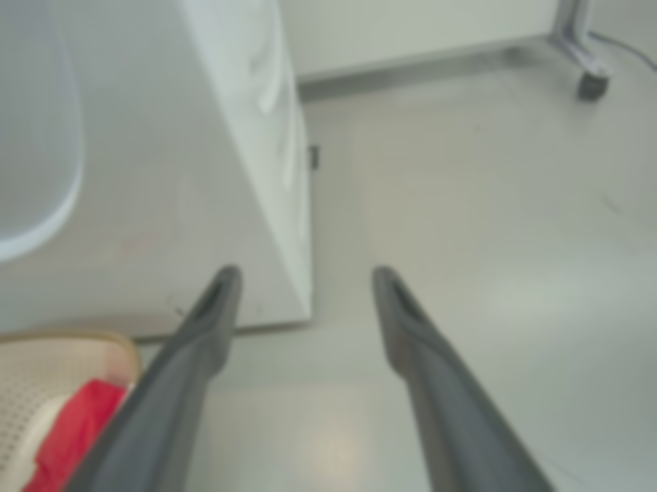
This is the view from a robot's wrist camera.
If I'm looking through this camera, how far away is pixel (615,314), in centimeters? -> Maybe 41.3 cm.
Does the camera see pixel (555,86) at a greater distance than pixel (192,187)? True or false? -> true
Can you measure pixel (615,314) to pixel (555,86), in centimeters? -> Roughly 54.0 cm in a straight line.
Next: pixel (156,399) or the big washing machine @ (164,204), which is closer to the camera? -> Pixel (156,399).
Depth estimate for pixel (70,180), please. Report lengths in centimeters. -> It's about 23.5 cm away.
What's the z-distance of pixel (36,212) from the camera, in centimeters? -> Somewhere near 25.9 cm.
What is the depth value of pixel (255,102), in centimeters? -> Pixel (255,102) sits about 26.6 cm away.
